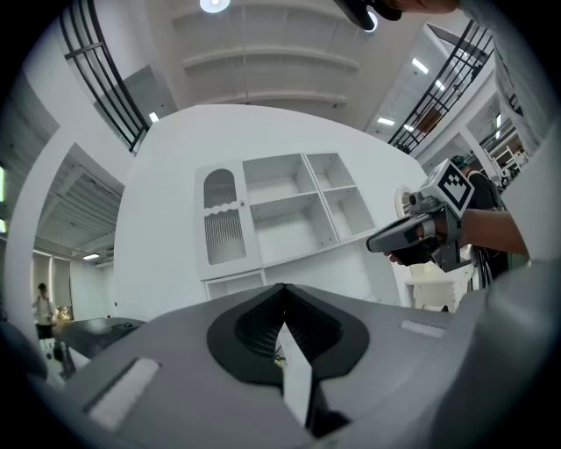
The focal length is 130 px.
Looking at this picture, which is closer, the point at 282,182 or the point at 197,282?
the point at 197,282

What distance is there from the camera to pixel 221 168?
2.308 feet

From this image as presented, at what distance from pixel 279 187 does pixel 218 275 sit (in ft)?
2.41

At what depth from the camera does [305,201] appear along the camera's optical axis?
798mm

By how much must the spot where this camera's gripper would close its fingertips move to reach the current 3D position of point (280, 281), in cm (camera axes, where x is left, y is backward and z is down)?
(2.6, -67.8, 31.4)

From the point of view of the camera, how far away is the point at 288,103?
332.8cm

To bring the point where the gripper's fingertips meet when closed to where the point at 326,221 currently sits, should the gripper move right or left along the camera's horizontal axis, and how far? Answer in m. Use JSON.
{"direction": "right", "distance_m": 0.231}

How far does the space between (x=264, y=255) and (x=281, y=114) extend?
64.51 inches

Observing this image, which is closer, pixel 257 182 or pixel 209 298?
pixel 209 298

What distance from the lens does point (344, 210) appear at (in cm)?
94.1

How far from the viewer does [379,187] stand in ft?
3.66

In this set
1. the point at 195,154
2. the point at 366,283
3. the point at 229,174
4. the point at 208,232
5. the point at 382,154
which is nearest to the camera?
the point at 208,232

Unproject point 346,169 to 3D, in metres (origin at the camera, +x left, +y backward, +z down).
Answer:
(-0.434, -0.814, -0.361)

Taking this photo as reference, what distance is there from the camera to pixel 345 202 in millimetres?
906

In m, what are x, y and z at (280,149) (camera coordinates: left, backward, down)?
(0.026, -1.128, -0.675)

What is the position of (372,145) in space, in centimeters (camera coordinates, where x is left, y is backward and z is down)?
(-113.8, -135.7, -99.0)

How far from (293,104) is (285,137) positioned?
3.65 meters

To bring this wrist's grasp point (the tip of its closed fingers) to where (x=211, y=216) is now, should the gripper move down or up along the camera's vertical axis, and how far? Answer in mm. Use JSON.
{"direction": "up", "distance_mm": 85}

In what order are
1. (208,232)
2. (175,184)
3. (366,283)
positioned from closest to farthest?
(208,232) → (366,283) → (175,184)

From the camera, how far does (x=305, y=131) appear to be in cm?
126.3

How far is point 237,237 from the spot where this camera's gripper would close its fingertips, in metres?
0.53

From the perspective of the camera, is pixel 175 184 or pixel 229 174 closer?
pixel 229 174

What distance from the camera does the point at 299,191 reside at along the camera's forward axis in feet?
3.27

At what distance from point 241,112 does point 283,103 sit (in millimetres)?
3154

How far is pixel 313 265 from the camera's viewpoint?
32.99 inches

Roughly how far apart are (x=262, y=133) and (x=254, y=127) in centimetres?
14.8

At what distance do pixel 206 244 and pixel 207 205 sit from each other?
0.20 m
